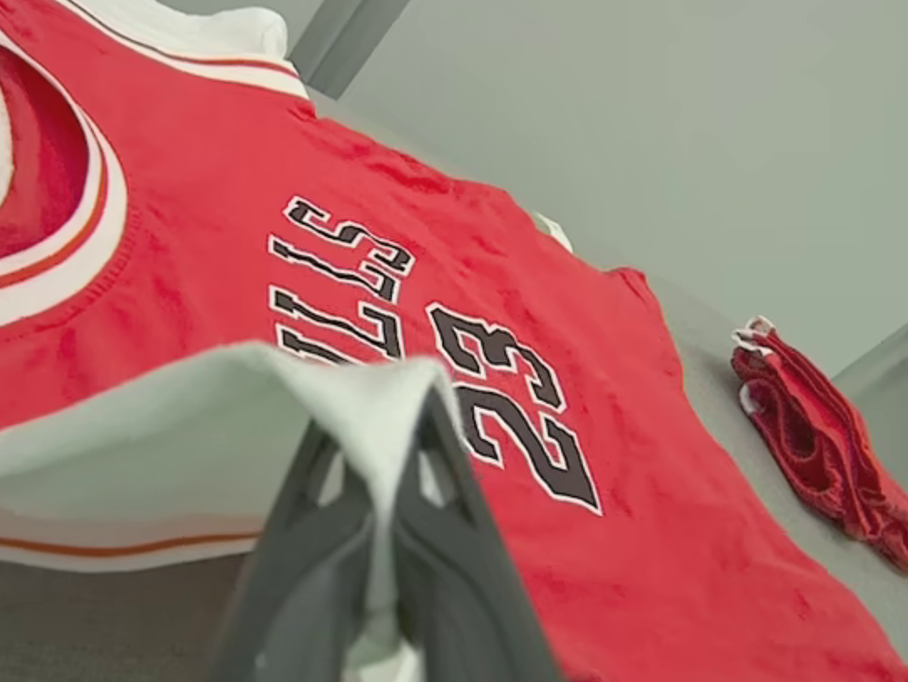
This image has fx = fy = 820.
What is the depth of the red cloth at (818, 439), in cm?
55.6
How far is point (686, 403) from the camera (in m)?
0.467
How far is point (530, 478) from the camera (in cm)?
32.6
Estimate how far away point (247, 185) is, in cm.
34.1
